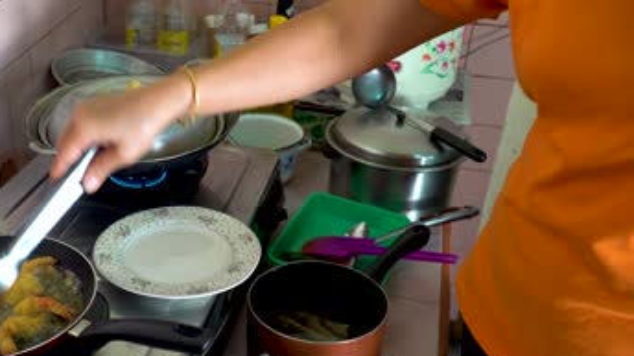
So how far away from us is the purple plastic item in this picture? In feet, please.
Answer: I'd estimate 6ft.
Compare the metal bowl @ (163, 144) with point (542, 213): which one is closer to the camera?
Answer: Pretty sure it's point (542, 213).
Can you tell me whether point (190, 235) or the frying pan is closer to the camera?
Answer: Should be the frying pan.
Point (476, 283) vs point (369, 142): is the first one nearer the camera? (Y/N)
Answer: Y
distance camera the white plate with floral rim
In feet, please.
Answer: I'd say 5ft.
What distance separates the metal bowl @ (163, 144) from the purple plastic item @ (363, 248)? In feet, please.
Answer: That's roughly 1ft.
